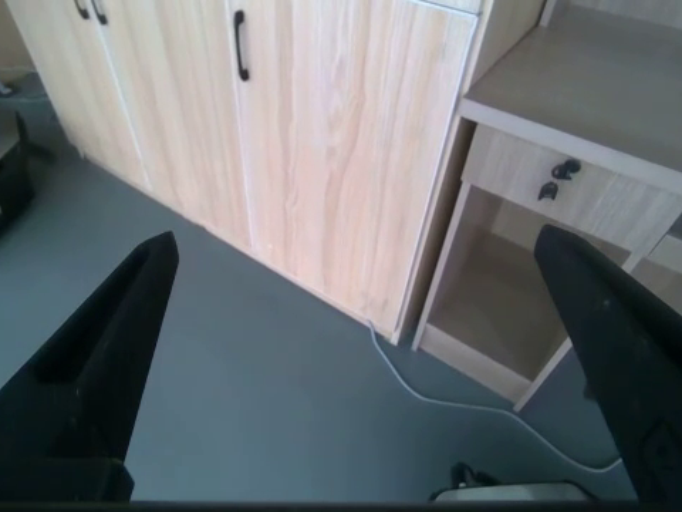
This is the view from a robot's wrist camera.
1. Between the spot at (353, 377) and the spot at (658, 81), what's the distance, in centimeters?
around 75.4 centimeters
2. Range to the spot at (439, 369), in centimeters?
around 107.7 centimeters
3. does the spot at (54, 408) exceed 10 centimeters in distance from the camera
no
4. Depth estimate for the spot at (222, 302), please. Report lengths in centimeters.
around 113.5 centimeters
